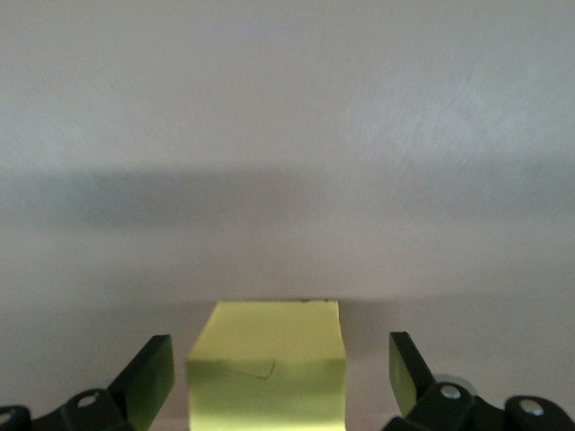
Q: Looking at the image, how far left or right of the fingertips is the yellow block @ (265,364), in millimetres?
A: left 5
